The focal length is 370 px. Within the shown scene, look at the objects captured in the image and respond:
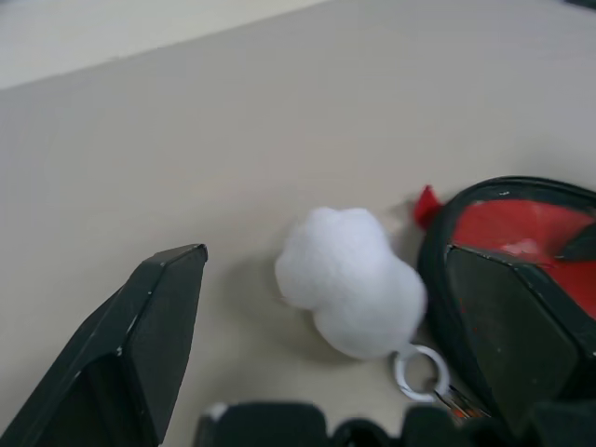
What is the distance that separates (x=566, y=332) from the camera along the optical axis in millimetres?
63

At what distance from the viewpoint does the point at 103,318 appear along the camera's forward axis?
6.4 centimetres

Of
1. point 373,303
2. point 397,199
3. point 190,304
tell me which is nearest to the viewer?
point 190,304

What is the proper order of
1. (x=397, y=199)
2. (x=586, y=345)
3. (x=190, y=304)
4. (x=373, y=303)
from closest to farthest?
(x=586, y=345) < (x=190, y=304) < (x=373, y=303) < (x=397, y=199)

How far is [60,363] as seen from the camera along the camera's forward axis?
5.8 cm

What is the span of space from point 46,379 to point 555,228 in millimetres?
249

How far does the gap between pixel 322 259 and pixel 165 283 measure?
8.1 centimetres

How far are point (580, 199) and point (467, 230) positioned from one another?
86 mm

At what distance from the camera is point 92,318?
0.065 m

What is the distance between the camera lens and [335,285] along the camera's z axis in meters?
0.143

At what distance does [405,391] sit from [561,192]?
17.1 cm

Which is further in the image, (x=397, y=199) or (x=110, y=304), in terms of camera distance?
(x=397, y=199)

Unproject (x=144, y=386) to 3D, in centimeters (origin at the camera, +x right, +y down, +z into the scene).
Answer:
(-2.7, 2.8, 6.4)

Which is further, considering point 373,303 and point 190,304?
point 373,303

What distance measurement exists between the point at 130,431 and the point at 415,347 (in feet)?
0.404

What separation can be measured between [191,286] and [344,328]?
0.250ft

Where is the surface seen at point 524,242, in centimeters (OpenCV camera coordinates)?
(12.8, 1.0, 20.6)

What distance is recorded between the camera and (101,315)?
6.5 cm

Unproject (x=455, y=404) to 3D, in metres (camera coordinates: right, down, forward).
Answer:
(0.063, 0.071, 0.144)

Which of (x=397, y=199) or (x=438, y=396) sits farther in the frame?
(x=397, y=199)

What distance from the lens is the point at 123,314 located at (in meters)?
0.064

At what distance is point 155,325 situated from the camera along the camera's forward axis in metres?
0.068

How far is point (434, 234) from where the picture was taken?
0.194 m
